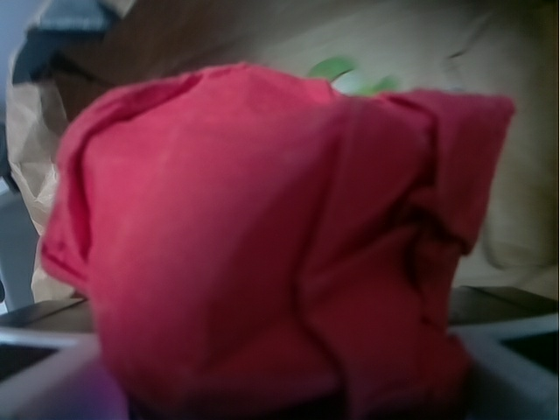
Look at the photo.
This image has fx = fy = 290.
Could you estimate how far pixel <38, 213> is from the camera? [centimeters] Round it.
10 cm.
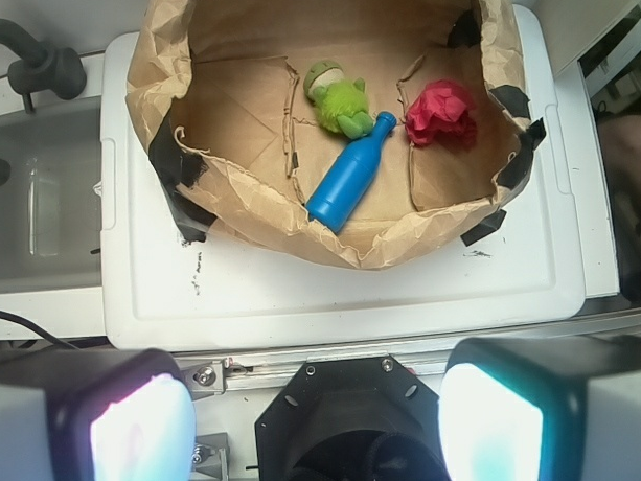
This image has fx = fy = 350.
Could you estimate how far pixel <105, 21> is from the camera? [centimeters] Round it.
29 cm.
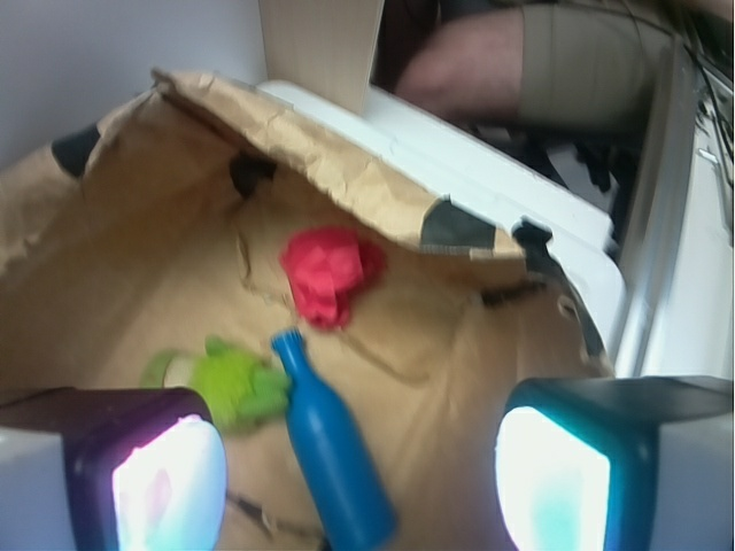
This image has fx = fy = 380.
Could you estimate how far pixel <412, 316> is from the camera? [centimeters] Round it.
22 cm.
